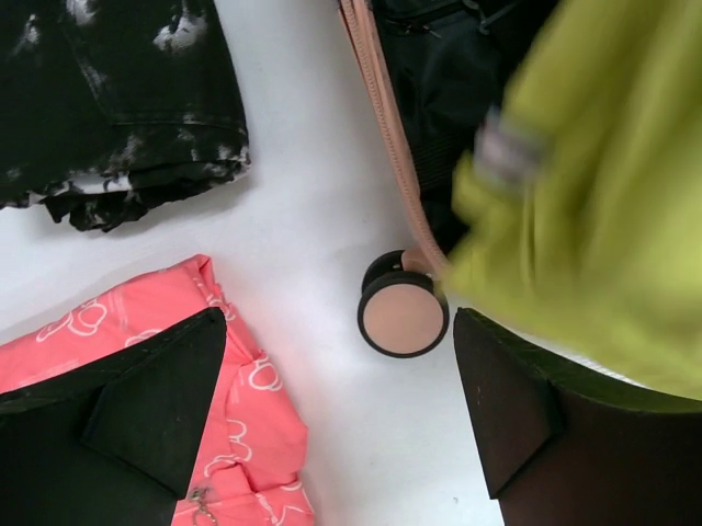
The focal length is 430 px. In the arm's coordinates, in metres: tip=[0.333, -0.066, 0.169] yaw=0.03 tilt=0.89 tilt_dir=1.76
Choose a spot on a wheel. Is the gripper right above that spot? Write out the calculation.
Wheel: at (403, 318)
Going straight down, the gripper lands at: (377, 294)
Offset right in the picture ≈ 0.015 m
Offset up in the picture ≈ -0.014 m
Picture right, in the arm's axes = (cos(yaw), sin(yaw)) = (cos(0.03), sin(0.03)) = (1.000, 0.030)
Picture up, in the arm's axes = (-sin(yaw), cos(yaw)) = (-0.030, 1.000)
Move = offset right * picture right + offset up * picture up = 0.015 * (1.000, 0.030) + (-0.014) * (-0.030, 1.000) = (0.015, -0.014) m
Goal = tip + move = (0.333, -0.066) + (0.015, -0.014) = (0.348, -0.080) m
Distance to move = sqrt(0.015^2 + (-0.014)^2) = 0.021 m
Lined up (within 0.02 m)? 0.021 >= 0.02, so no
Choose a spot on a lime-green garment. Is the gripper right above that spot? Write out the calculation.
Lime-green garment: at (608, 66)
Going straight down, the gripper lands at: (377, 294)
Offset right in the picture ≈ 0.094 m
Offset up in the picture ≈ 0.087 m
Picture right, in the arm's axes = (cos(yaw), sin(yaw)) = (cos(0.03), sin(0.03)) = (1.000, 0.030)
Picture up, in the arm's axes = (-sin(yaw), cos(yaw)) = (-0.030, 1.000)
Move = offset right * picture right + offset up * picture up = 0.094 * (1.000, 0.030) + 0.087 * (-0.030, 1.000) = (0.091, 0.090) m
Goal = tip + move = (0.333, -0.066) + (0.091, 0.090) = (0.424, 0.024) m
Distance to move = sqrt(0.091^2 + 0.090^2) = 0.128 m
Lined up (within 0.02 m)? 0.128 >= 0.02, so no
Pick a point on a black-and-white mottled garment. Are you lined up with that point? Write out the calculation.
Black-and-white mottled garment: at (123, 123)
Going straight down, the gripper lands at: (377, 294)
Offset right in the picture ≈ -0.156 m
Offset up in the picture ≈ 0.105 m
Picture right, in the arm's axes = (cos(yaw), sin(yaw)) = (cos(0.03), sin(0.03)) = (1.000, 0.030)
Picture up, in the arm's axes = (-sin(yaw), cos(yaw)) = (-0.030, 1.000)
Move = offset right * picture right + offset up * picture up = -0.156 * (1.000, 0.030) + 0.105 * (-0.030, 1.000) = (-0.159, 0.100) m
Goal = tip + move = (0.333, -0.066) + (-0.159, 0.100) = (0.174, 0.034) m
Distance to move = sqrt((-0.159)^2 + 0.100^2) = 0.188 m
Lined up (within 0.02 m)? 0.188 >= 0.02, so no
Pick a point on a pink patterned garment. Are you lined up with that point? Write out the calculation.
Pink patterned garment: at (245, 482)
Going straight down, the gripper lands at: (377, 294)
Offset right in the picture ≈ -0.097 m
Offset up in the picture ≈ -0.136 m
Picture right, in the arm's axes = (cos(yaw), sin(yaw)) = (cos(0.03), sin(0.03)) = (1.000, 0.030)
Picture up, in the arm's axes = (-sin(yaw), cos(yaw)) = (-0.030, 1.000)
Move = offset right * picture right + offset up * picture up = -0.097 * (1.000, 0.030) + (-0.136) * (-0.030, 1.000) = (-0.093, -0.139) m
Goal = tip + move = (0.333, -0.066) + (-0.093, -0.139) = (0.240, -0.205) m
Distance to move = sqrt((-0.093)^2 + (-0.139)^2) = 0.167 m
Lined up (within 0.02 m)? 0.167 >= 0.02, so no
